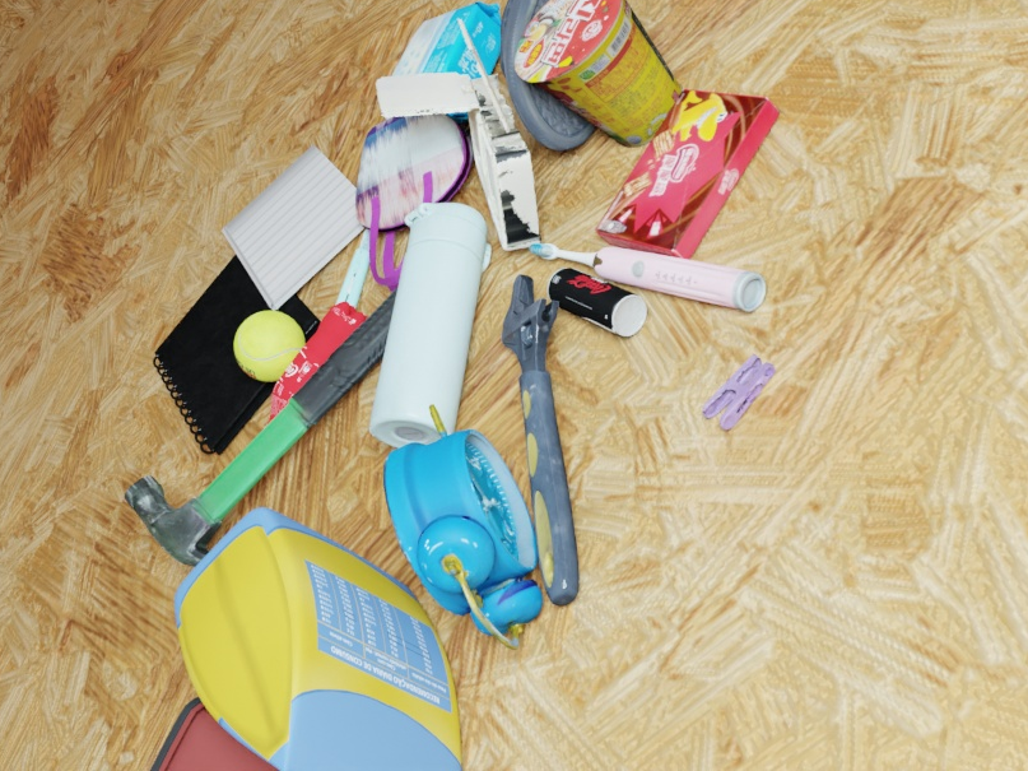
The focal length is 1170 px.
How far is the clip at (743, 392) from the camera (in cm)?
72.9
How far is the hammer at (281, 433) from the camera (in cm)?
99.5
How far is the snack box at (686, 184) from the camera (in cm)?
86.0
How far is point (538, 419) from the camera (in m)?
0.804
